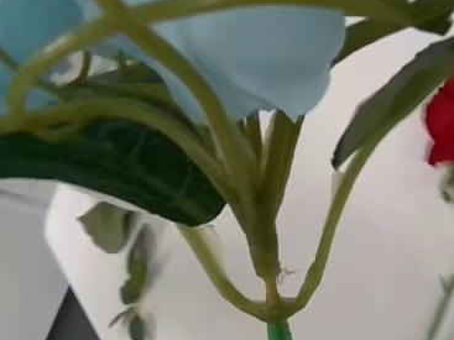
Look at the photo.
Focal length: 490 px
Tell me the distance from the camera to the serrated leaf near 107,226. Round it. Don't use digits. Sixty-eight centimetres.
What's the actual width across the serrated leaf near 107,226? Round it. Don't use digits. Six centimetres.
